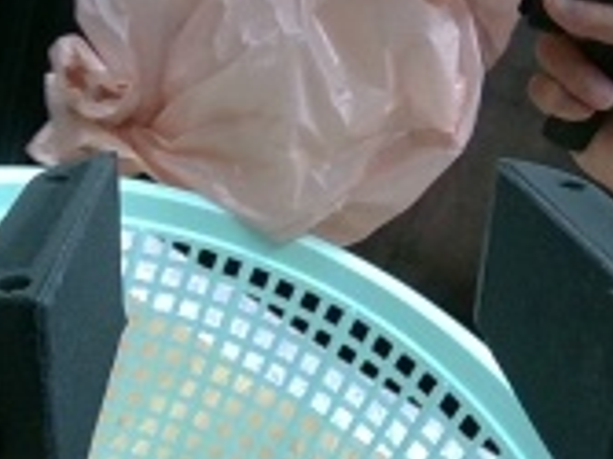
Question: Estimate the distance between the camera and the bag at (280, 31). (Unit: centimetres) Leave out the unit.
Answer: 31.1

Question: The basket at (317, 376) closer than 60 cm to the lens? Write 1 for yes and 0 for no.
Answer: 1

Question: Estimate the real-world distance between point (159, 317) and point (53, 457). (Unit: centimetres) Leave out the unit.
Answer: 24.9

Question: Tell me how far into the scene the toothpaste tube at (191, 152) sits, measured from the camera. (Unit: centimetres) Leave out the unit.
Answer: Not in this picture

